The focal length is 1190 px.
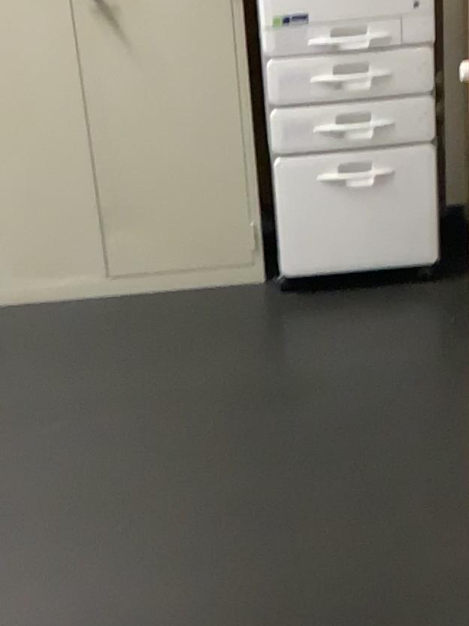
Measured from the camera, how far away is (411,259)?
12.4 feet

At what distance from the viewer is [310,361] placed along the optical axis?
10.7ft

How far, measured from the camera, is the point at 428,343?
3.28m

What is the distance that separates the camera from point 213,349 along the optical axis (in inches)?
133

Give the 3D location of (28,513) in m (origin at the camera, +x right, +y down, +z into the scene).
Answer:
(-0.45, 0.44, 2.66)

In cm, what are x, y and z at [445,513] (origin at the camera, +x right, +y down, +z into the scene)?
(44, 42, 250)

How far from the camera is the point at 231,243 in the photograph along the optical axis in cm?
380

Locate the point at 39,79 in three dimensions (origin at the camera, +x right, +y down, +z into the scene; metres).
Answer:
(-0.59, -0.70, 3.57)

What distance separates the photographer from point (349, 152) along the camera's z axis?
11.7 ft

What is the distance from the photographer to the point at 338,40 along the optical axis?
341cm

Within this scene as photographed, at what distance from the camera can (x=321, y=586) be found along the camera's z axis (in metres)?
2.32

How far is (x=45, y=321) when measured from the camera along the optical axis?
368 centimetres
